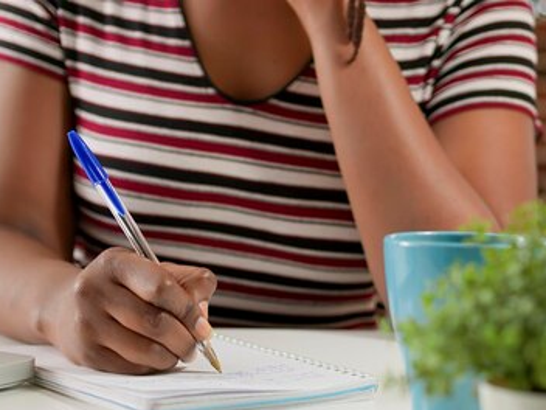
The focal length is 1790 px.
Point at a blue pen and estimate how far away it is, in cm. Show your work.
Position in the image: (124, 218)
Opposite edges: (69, 134), (221, 370)
Apparent size = sqrt((221 - 69)^2 + (370 - 134)^2) = 281 px
Real size: about 15.1 cm
Depth = focal length * real size / apparent size = 1790 * 15.1 / 281 = 96.2 cm
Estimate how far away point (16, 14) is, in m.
1.24
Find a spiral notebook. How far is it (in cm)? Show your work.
Position in the image: (203, 384)
Opposite edges: (5, 350), (374, 384)
Apparent size = sqrt((374 - 5)^2 + (384 - 350)^2) = 371 px
Real size: about 18.9 cm
Depth = focal length * real size / apparent size = 1790 * 18.9 / 371 = 91.2 cm
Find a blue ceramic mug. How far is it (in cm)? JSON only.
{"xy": [407, 305], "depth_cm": 82.3}
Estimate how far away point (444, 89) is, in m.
1.28
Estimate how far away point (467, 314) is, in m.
0.66
